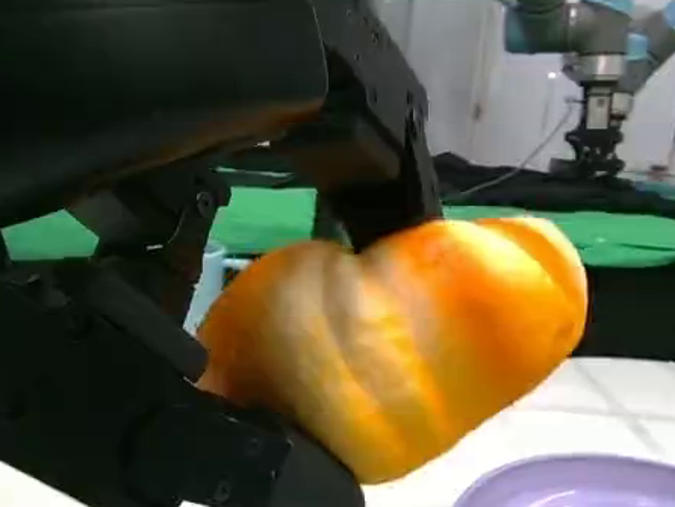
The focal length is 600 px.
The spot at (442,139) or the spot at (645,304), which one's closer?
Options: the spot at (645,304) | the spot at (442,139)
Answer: the spot at (645,304)
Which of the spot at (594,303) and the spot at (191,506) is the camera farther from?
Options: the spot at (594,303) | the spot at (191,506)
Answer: the spot at (594,303)
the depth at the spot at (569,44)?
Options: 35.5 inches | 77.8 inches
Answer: 35.5 inches
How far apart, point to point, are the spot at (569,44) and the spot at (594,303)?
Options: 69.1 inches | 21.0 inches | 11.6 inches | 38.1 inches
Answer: 21.0 inches
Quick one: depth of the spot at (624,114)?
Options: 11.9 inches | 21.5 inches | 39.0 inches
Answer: 39.0 inches
